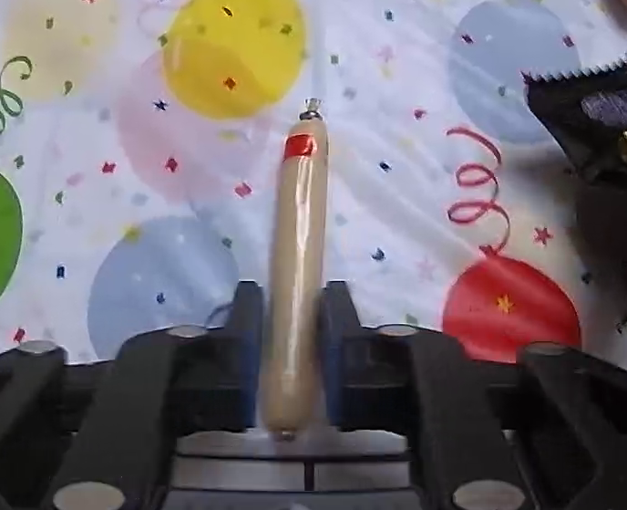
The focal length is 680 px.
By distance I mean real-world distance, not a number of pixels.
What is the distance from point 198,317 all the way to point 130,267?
23 mm

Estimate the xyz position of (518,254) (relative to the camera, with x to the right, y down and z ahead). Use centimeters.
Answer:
(5.7, 0.1, 18.4)

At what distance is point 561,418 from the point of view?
0.263ft

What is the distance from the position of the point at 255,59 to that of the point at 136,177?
5.1 centimetres

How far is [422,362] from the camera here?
3.84 inches

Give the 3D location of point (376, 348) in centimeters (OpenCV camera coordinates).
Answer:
(1.0, 1.5, 11.1)

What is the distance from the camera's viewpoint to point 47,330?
0.567 ft

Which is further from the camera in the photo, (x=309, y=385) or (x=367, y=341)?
(x=309, y=385)

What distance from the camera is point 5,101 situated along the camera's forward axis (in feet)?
0.62

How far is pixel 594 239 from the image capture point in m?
0.18

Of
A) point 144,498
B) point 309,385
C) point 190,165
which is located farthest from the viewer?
point 190,165

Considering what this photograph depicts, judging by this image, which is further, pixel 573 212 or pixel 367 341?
pixel 573 212

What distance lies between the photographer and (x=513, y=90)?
199 mm

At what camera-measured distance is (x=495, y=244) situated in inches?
7.27

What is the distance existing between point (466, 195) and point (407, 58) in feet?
0.15

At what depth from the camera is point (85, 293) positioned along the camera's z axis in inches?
6.94

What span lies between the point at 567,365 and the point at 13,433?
0.07m

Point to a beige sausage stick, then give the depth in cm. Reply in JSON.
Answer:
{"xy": [294, 256], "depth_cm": 15.4}
